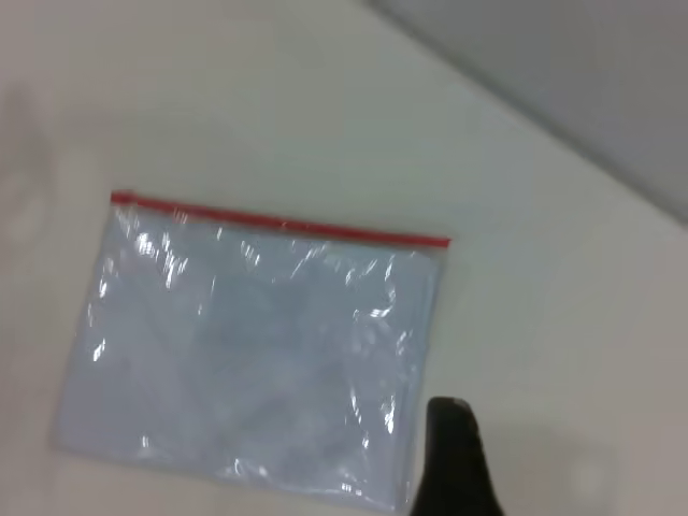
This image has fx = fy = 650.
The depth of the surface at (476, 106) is six hundred thirty-two millimetres.
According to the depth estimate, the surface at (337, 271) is six hundred two millimetres from the camera.
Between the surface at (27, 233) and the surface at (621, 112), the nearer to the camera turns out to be the surface at (621, 112).
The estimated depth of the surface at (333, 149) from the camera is six hundred thirty-four millimetres.
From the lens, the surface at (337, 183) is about six hundred twenty-five millimetres away.
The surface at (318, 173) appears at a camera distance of six hundred twenty-nine millimetres.
